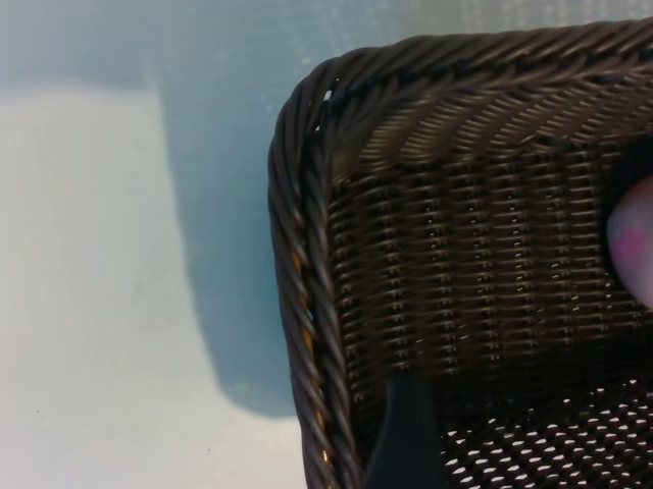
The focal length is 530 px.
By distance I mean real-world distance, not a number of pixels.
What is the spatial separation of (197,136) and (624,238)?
6.12 inches

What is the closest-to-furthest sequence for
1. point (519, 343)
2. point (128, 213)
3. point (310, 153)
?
point (310, 153)
point (128, 213)
point (519, 343)

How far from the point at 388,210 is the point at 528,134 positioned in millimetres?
55

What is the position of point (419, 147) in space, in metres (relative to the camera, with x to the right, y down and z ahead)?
(0.028, -0.027, 0.169)

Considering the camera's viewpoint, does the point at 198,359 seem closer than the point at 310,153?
No

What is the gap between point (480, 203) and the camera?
189mm

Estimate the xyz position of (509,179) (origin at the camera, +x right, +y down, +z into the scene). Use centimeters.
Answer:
(6.4, -1.8, 19.1)

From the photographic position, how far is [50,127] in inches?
6.12

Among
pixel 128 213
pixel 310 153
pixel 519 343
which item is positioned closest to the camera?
pixel 310 153

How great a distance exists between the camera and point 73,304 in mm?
162

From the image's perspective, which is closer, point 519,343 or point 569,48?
point 569,48

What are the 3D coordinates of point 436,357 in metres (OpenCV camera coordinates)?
(0.038, 0.046, 0.193)

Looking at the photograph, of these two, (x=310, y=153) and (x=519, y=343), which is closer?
(x=310, y=153)

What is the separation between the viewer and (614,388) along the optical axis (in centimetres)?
21.1

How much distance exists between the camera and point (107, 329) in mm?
166

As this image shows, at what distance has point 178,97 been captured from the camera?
16.6cm

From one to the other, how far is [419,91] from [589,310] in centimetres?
13.4

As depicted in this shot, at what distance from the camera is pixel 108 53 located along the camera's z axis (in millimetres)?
158

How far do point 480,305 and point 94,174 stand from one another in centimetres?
13.9

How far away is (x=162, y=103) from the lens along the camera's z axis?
16.4 centimetres

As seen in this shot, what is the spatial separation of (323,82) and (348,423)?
79 mm

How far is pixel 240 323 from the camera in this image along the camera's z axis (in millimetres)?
180

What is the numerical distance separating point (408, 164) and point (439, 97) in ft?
0.155
